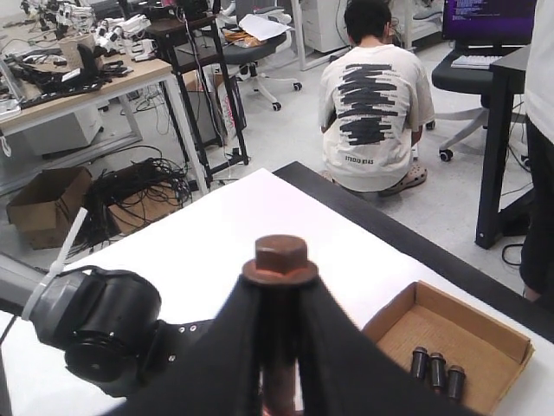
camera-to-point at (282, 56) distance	3.88 m
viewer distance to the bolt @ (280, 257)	0.10 m
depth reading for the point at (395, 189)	2.04 m
